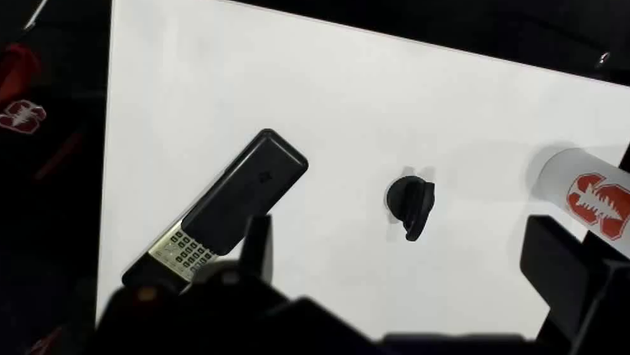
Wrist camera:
camera range to the spot at (x=378, y=293): 30 in.
camera range to the spot at (x=498, y=174): 28 in.
camera range to the bottle at (x=600, y=204): 24 in.
camera range to the lid at (x=408, y=200): 27 in.
camera range to the spot at (x=479, y=228): 30 in.
